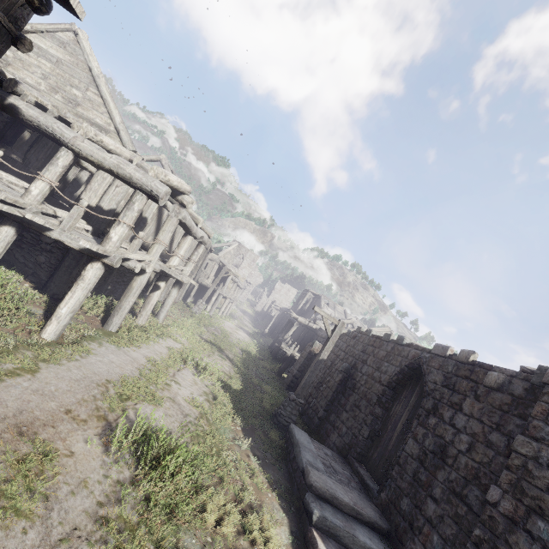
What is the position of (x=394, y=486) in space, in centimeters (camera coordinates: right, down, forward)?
(321, 569, 736)

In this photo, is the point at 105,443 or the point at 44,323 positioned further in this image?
the point at 44,323

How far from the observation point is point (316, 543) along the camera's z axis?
5258 millimetres

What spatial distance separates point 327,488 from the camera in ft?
21.5

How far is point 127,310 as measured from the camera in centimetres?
935

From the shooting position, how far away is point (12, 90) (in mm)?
7637

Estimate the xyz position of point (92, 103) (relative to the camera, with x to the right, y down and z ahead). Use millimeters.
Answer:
(-6729, -6317, 10133)

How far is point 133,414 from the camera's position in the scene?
5.73 meters

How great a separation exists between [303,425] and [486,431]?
7.38 meters

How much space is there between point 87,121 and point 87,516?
11796 mm

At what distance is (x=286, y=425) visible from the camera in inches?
417

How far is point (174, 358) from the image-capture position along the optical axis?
9961 millimetres

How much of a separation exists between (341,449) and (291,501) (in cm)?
417

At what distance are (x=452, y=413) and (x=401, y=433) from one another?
2.13 metres

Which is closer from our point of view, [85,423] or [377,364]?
[85,423]

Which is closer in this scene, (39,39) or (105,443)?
(105,443)

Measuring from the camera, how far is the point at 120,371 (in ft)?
22.8

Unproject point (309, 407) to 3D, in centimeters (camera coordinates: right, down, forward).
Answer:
(178, 680, 1409)

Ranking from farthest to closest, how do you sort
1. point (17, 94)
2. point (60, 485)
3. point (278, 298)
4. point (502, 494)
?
point (278, 298) → point (17, 94) → point (502, 494) → point (60, 485)

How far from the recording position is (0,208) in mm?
6434

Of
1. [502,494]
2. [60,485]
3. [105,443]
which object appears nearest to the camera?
[60,485]

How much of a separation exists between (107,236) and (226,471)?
6.47 m

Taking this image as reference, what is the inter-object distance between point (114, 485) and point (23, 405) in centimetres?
198
